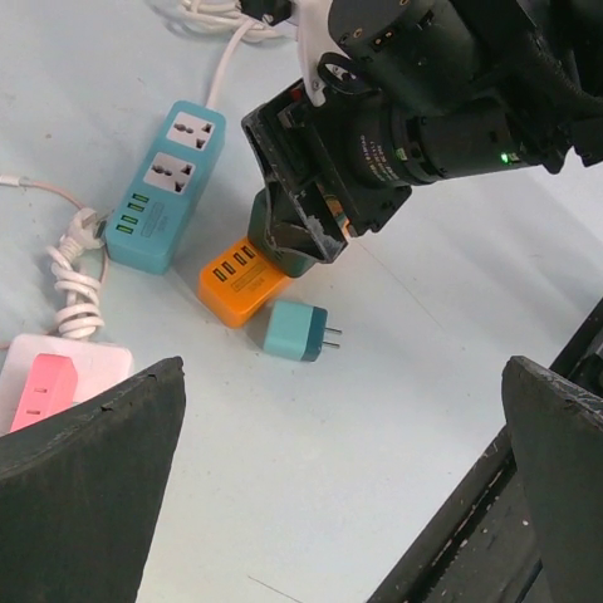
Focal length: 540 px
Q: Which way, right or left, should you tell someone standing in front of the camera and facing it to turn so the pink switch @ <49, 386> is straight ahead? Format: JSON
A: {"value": "right"}
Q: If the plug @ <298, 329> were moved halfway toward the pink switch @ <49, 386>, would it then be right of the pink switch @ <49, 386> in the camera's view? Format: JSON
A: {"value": "yes"}
